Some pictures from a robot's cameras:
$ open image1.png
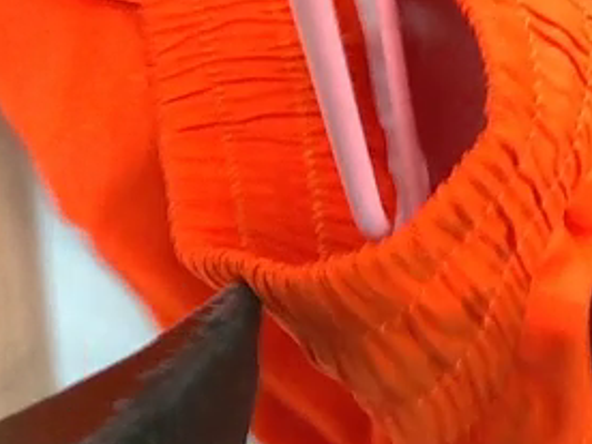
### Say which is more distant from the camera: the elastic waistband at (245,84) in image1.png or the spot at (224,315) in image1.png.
elastic waistband at (245,84) in image1.png

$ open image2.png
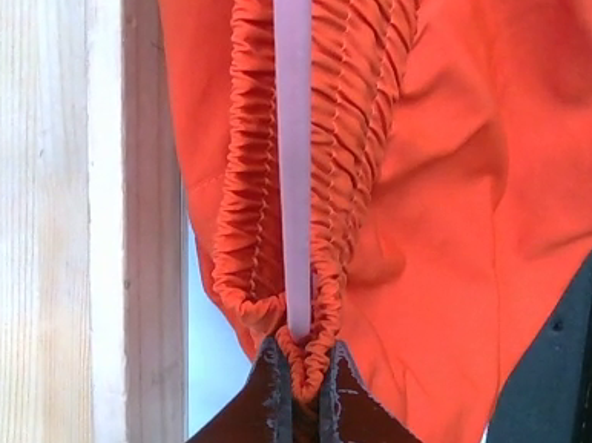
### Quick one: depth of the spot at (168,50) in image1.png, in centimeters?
19.4

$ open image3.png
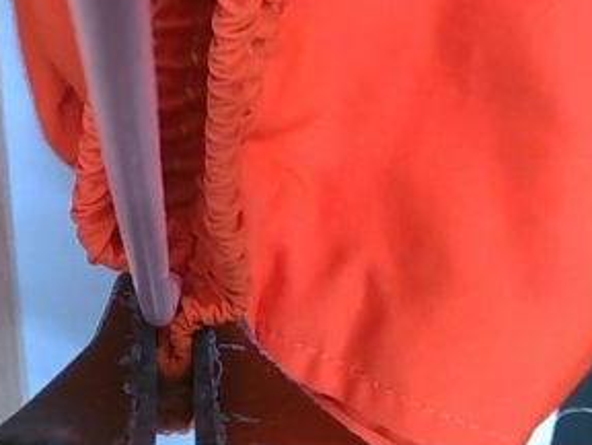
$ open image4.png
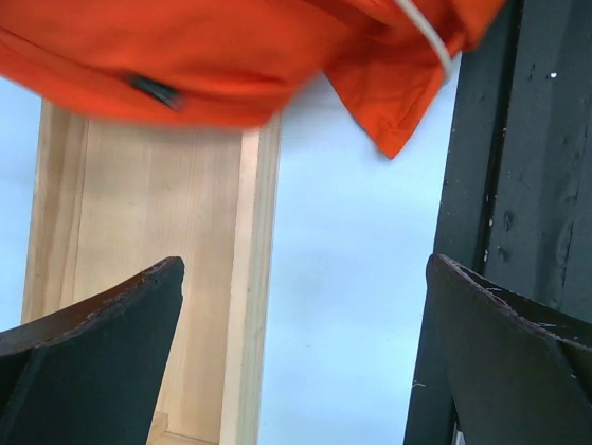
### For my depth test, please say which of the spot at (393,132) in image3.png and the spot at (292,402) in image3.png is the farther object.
spot at (393,132) in image3.png

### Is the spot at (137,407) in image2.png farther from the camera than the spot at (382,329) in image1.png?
Yes.

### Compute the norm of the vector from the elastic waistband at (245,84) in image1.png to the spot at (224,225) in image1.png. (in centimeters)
3.1

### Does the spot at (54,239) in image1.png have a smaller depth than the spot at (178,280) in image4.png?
No.

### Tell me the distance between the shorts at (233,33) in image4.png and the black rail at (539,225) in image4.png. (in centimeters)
27.7

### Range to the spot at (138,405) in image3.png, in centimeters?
8.9

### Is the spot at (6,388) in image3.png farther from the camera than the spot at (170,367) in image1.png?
Yes.

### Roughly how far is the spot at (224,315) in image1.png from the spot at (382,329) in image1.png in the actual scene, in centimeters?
3.0

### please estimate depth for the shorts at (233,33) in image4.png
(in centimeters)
27.4

